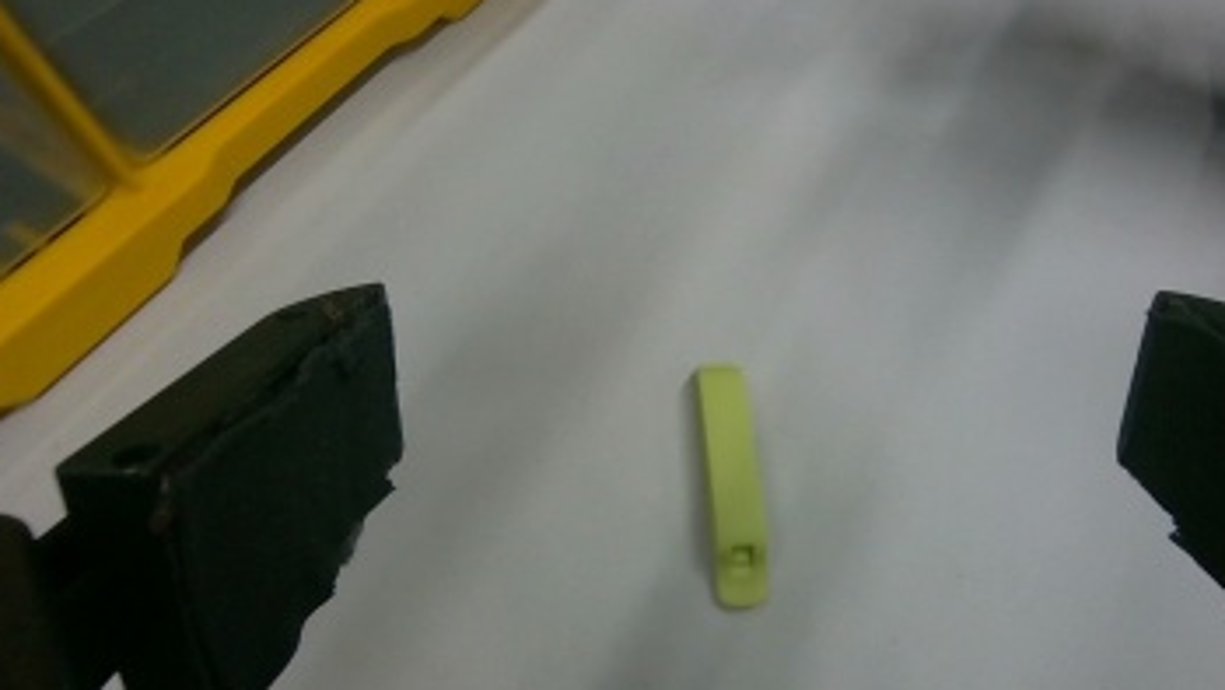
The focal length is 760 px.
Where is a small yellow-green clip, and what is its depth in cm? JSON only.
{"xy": [736, 513], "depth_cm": 19.4}
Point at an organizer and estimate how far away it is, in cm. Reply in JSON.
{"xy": [180, 1], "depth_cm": 20.8}
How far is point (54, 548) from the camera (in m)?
0.055
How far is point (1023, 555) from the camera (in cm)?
20.5
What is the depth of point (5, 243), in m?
0.194
